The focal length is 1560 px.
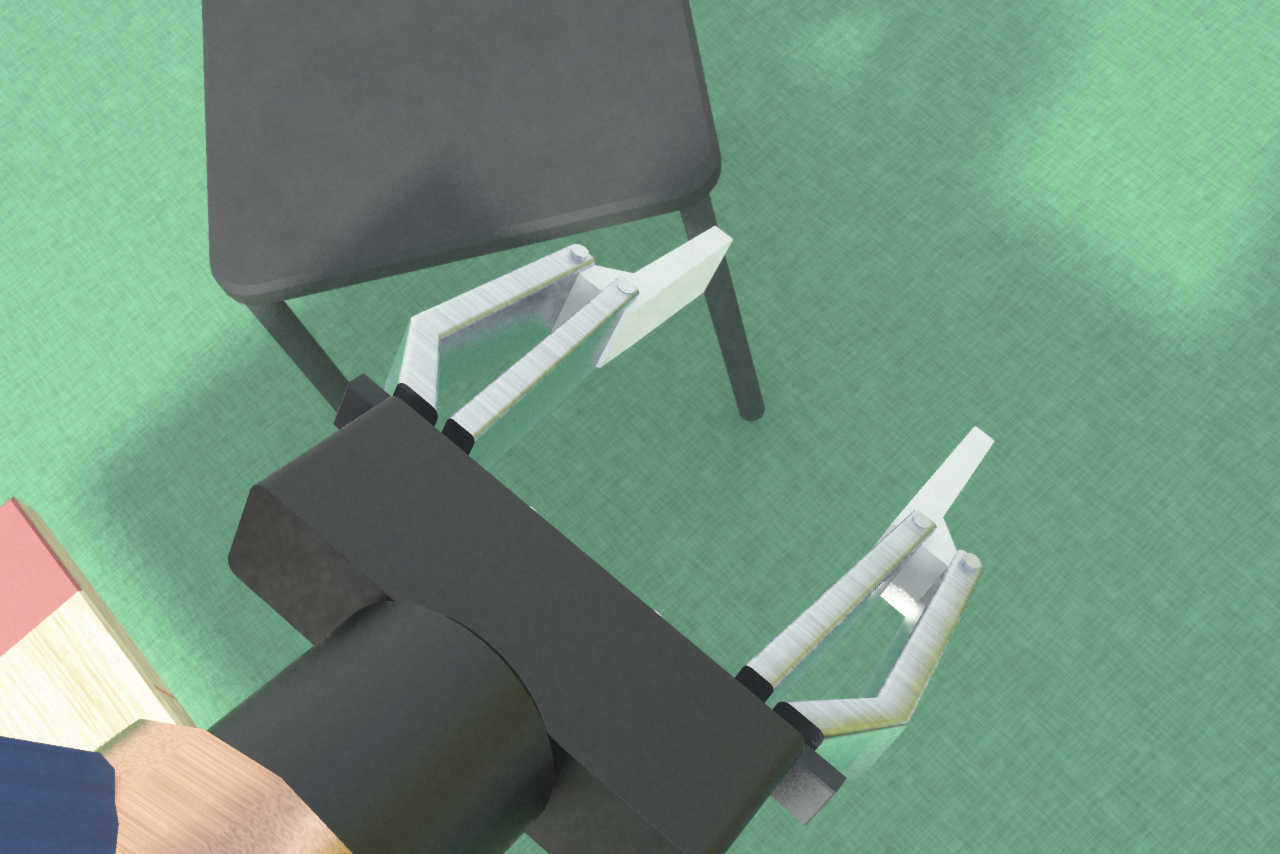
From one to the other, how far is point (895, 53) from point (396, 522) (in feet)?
5.346

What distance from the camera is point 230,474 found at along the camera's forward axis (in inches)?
69.38

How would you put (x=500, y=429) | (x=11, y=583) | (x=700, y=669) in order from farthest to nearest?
(x=11, y=583) > (x=500, y=429) > (x=700, y=669)

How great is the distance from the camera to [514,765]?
0.907ft

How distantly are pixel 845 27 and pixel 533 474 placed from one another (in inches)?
25.98

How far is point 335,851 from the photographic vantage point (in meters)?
0.235

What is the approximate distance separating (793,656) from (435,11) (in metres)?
1.156

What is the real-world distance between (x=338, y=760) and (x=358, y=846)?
0.015m

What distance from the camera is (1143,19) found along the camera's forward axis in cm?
179.1

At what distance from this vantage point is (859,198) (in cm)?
176.2

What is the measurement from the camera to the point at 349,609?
305 millimetres

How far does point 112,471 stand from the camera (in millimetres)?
1792

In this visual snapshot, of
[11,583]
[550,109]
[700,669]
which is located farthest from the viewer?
[550,109]

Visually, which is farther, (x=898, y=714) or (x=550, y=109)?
(x=550, y=109)

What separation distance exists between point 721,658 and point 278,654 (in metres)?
0.474

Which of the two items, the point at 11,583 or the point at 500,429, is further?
the point at 11,583

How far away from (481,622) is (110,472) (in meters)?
1.599

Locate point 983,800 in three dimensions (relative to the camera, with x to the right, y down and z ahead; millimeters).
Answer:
(322, 350, 1468)

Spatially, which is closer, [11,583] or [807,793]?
[807,793]

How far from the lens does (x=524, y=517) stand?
12.70 inches

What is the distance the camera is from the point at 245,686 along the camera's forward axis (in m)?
1.652

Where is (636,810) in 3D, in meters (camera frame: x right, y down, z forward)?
(-0.001, 0.070, 0.285)

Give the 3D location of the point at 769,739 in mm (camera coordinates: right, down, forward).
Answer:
(25, 62, 308)
